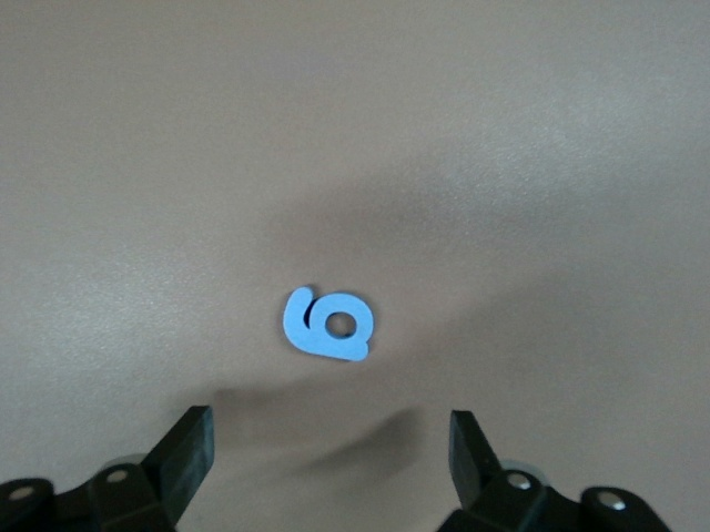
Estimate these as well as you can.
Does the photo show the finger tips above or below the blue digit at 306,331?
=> below
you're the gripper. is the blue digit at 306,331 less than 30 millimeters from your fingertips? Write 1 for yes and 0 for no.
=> 0
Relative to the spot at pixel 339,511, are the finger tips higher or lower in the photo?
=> higher
